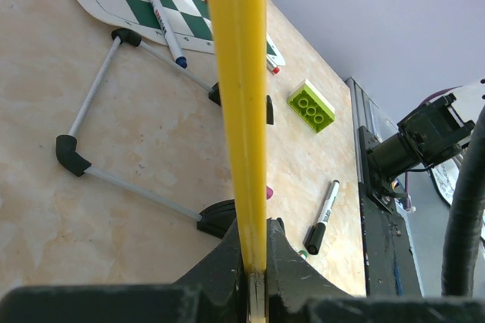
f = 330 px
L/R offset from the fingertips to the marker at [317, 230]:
right by 6.1 cm
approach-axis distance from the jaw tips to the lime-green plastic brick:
30.5 cm
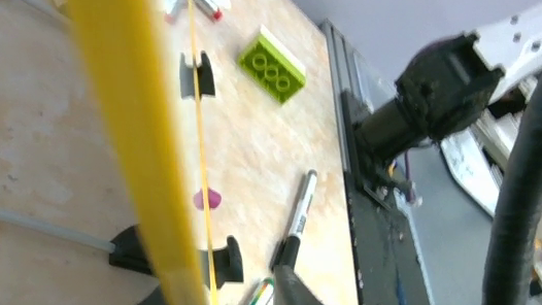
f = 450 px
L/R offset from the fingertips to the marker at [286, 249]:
right by 3.8 cm
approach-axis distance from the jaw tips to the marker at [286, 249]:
10.4 cm
